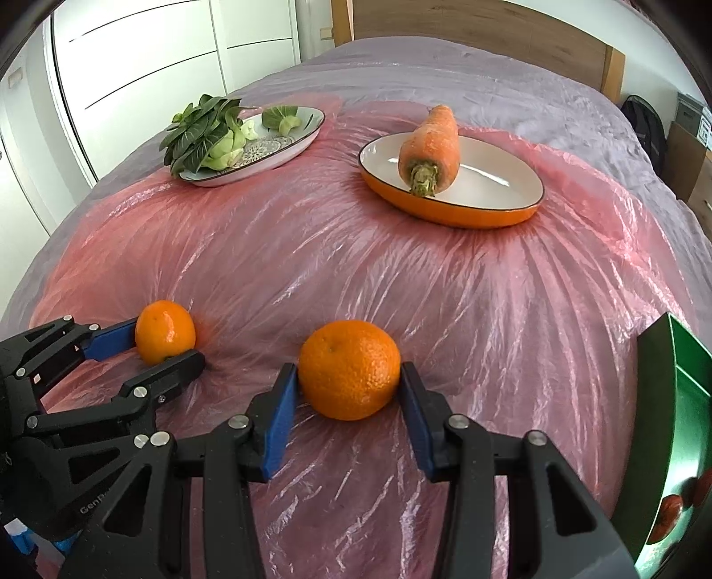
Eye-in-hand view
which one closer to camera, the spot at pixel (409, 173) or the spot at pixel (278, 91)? The spot at pixel (409, 173).
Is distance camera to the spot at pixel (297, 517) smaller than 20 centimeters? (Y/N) Y.
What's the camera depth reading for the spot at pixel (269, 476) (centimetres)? 6.3 centimeters.
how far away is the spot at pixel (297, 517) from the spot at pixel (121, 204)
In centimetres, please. 33.2 centimeters.
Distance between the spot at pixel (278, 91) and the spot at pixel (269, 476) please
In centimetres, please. 65.8 centimeters.
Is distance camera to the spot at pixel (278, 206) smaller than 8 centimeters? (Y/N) N.
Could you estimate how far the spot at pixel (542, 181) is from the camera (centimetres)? 20.2 centimeters.
